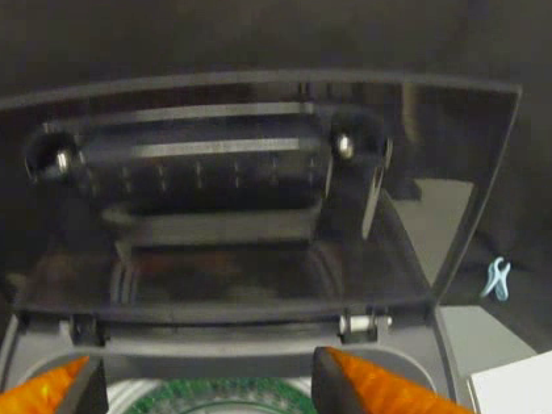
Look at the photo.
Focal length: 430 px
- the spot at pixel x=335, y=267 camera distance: 12.3 inches.
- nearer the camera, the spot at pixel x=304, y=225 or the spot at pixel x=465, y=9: The spot at pixel x=304, y=225.
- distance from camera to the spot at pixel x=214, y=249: 11.5 inches.
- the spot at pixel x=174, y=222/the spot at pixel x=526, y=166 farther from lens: The spot at pixel x=526, y=166.
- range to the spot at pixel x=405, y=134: 9.3 inches.
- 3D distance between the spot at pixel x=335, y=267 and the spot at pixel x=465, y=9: 23.1 inches.
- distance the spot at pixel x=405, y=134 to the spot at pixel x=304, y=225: 3.7 inches.
